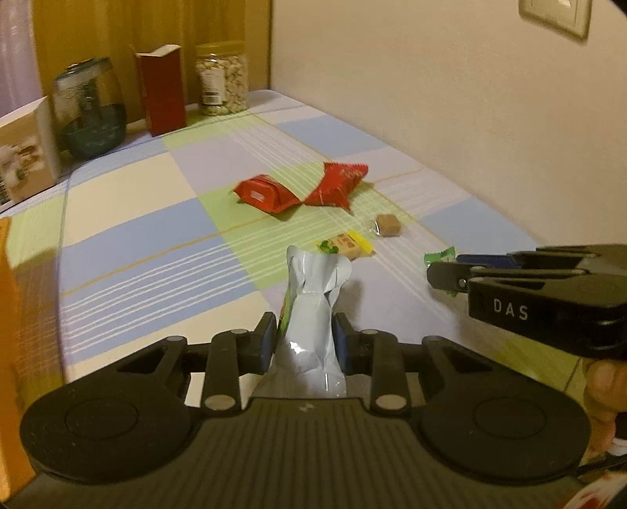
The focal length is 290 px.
Say which is nearer to the lens: the point at [254, 19] or the silver snack packet located at [314, 309].
Answer: the silver snack packet located at [314, 309]
Depth of the point at [366, 309] from the viewer? In mm, please.
Answer: 206 millimeters
what depth is the point at [522, 338] at
In mm, please.
Answer: 183 millimeters
If I drew a straight line from the silver snack packet located at [314, 309] to the point at [366, 309], how long would it be? In mm, please.
Answer: 72 millimeters
